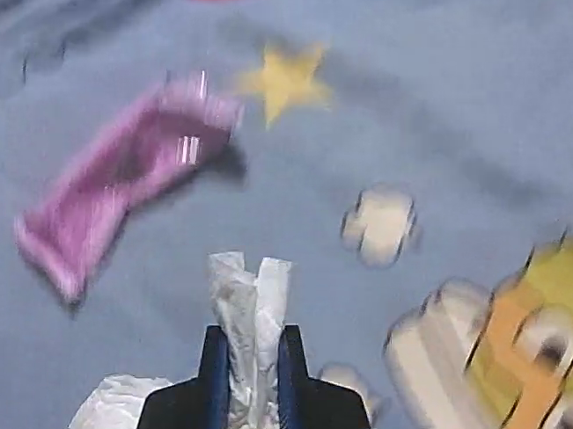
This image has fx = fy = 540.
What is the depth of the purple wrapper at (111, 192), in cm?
24.0
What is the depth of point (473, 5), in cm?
27.0
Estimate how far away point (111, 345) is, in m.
0.213
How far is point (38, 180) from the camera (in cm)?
25.5
